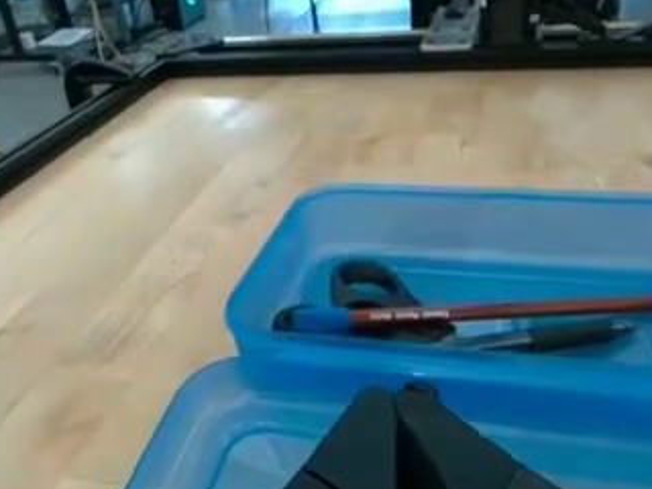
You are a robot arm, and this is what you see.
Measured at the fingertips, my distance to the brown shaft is 0.197 meters.
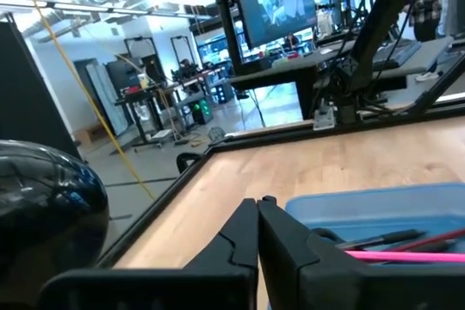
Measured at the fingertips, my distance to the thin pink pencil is 0.243 meters.
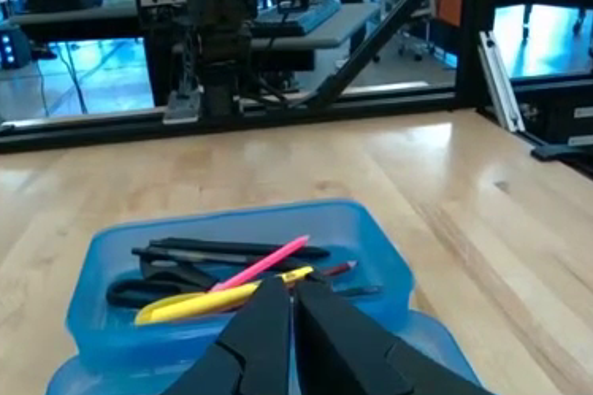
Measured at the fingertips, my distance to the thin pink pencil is 0.290 meters.
